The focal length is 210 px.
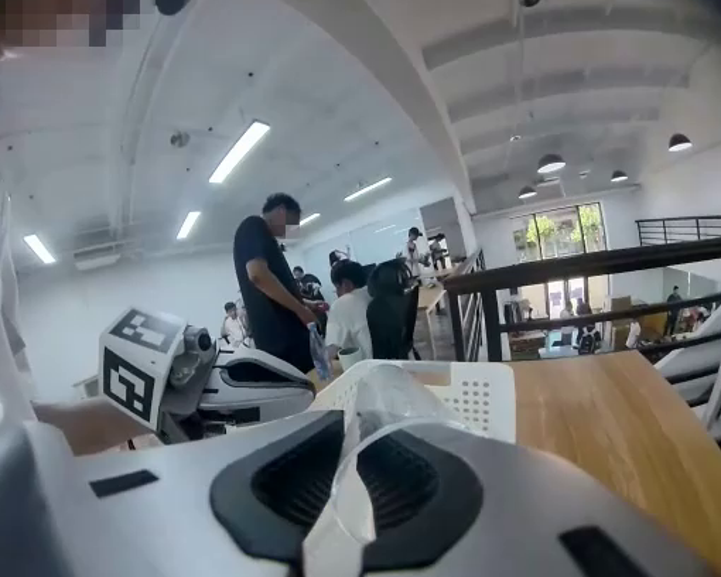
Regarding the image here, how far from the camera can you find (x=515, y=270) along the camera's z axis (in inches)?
28.63

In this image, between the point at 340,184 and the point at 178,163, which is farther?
the point at 340,184

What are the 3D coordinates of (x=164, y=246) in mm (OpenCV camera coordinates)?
(-4774, -1126, 4089)

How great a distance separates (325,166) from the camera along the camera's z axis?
4379mm

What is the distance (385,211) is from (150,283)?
6.187 m

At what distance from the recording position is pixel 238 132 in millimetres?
2517

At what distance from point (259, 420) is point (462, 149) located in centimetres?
579.5

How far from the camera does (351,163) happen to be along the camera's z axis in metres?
4.520

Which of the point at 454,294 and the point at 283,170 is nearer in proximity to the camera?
the point at 454,294

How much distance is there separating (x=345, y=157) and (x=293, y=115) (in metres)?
1.757

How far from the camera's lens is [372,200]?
5584 mm

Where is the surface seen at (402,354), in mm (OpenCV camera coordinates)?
(218, 338, 1063)

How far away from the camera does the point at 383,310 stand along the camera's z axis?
3.254ft

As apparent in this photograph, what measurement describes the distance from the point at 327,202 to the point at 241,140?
4446mm

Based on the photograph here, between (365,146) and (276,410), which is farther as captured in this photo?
(365,146)

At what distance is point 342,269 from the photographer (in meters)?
1.245

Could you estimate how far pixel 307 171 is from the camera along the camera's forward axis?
4.374m

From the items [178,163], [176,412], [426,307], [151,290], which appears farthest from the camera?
[151,290]

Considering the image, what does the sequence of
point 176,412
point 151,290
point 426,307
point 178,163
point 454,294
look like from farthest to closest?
point 151,290 > point 178,163 > point 426,307 > point 454,294 > point 176,412

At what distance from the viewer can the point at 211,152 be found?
2649mm

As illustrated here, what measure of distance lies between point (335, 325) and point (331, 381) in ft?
1.318

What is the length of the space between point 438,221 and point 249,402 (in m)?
5.540

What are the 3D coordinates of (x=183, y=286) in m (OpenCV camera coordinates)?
(-4.490, -0.132, 4.464)
